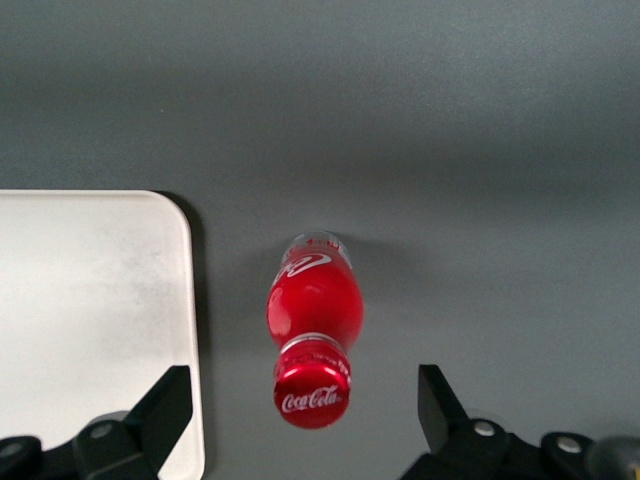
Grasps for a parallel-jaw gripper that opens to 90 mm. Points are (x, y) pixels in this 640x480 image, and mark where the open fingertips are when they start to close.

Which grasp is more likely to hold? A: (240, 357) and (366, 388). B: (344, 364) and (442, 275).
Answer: A

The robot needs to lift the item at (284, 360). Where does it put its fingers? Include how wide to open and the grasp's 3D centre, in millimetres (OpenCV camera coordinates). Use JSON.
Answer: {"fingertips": [[252, 355], [369, 350]], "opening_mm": 47, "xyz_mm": [-5, 46, 156]}

